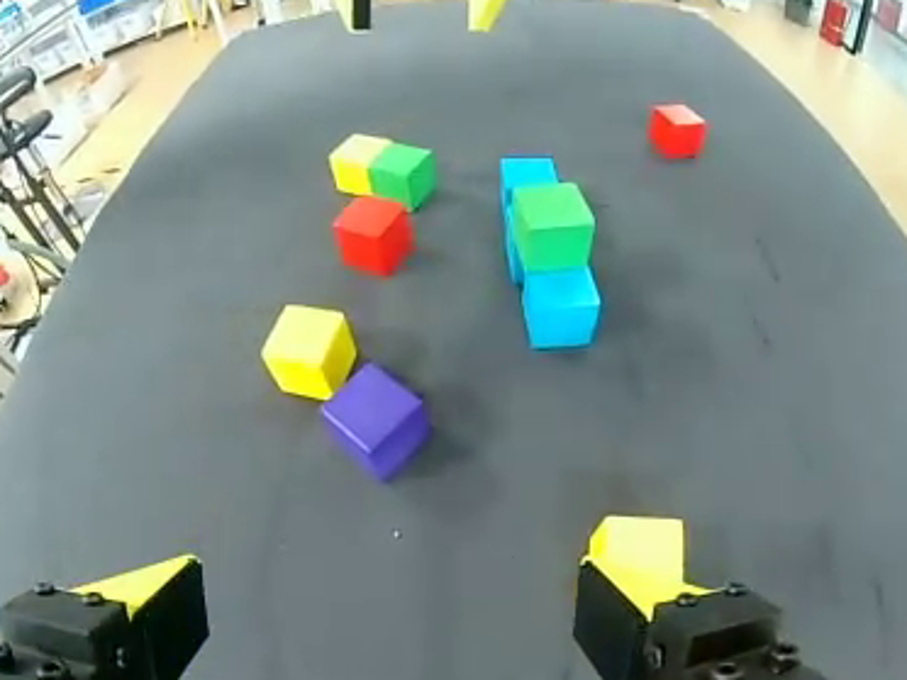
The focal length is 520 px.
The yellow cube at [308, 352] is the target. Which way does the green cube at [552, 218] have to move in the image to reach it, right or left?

left

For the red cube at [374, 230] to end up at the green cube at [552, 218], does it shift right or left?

right

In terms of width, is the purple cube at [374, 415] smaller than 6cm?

yes

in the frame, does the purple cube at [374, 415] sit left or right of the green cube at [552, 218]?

left

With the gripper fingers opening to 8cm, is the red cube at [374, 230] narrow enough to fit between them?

yes

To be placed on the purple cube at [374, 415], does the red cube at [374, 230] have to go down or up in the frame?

down

